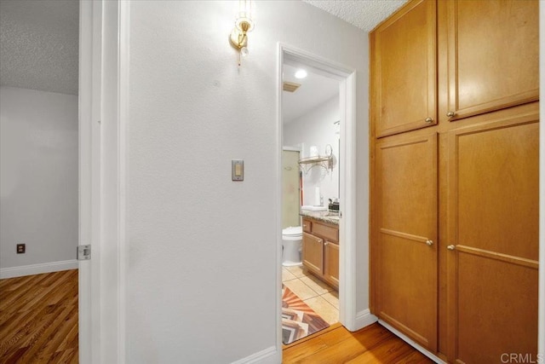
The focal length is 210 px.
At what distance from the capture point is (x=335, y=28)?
1644 mm

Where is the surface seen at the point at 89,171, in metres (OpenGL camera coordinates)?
(-0.73, 0.04, -0.85)

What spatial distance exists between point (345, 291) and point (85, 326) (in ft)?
5.41

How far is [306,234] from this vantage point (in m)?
2.71

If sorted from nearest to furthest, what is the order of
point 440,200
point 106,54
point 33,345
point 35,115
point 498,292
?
point 106,54 < point 498,292 < point 440,200 < point 33,345 < point 35,115

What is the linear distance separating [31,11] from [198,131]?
66.3 inches

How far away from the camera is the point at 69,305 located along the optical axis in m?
2.13

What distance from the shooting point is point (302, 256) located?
2838 mm

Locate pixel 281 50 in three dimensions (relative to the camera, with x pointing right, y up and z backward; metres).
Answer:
(0.06, 0.86, -1.40)

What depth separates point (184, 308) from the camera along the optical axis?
44.8 inches

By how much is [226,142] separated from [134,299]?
92 cm

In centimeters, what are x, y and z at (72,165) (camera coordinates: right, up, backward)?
(-286, 23, -304)

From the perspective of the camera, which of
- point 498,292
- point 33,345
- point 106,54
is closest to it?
point 106,54

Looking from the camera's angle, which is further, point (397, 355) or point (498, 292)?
point (397, 355)

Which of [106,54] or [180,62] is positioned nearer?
[106,54]

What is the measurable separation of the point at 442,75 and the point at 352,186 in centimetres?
89

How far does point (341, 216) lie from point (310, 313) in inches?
37.5

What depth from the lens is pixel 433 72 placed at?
4.42 ft

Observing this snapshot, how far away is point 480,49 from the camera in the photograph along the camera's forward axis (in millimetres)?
1146

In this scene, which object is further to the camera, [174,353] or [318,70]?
[318,70]

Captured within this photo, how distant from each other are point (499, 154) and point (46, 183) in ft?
15.2

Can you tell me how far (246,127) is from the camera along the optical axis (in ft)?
4.25

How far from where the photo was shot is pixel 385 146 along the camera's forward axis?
1.67m
